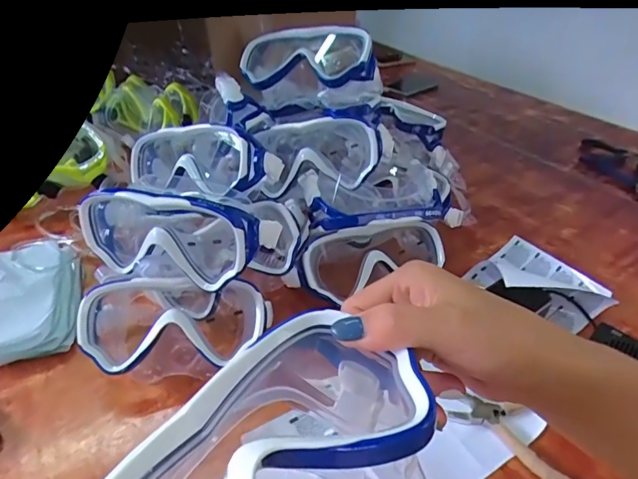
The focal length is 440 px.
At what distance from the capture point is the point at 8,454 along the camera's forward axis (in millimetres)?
362

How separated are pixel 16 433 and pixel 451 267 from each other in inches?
19.99

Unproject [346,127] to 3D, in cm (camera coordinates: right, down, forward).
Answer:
(3.4, -13.8, 54.8)

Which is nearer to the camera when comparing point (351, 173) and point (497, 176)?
point (351, 173)

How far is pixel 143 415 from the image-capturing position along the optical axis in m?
0.395

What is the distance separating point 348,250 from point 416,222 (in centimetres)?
11.4

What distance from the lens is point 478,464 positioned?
0.374 meters

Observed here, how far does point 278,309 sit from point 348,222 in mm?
135

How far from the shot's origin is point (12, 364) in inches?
17.07

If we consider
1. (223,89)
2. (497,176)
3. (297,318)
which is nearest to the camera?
(297,318)

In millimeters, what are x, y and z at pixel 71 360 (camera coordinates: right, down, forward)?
(-246, 120, 439)

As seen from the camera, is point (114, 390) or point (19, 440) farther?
point (114, 390)

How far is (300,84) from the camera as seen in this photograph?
606mm

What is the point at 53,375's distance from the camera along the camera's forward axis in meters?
0.425

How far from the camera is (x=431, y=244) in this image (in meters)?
0.533

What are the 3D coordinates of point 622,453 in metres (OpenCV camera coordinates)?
(0.163, 0.115, 0.238)

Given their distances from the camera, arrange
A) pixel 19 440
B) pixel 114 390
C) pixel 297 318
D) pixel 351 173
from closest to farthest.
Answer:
pixel 297 318, pixel 19 440, pixel 114 390, pixel 351 173

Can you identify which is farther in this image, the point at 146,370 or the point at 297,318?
the point at 146,370

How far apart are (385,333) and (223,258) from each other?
290 millimetres

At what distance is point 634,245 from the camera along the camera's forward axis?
2.034ft

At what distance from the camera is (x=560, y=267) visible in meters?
0.538

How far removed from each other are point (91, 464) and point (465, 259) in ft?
1.571

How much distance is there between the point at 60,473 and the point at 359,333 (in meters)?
0.306
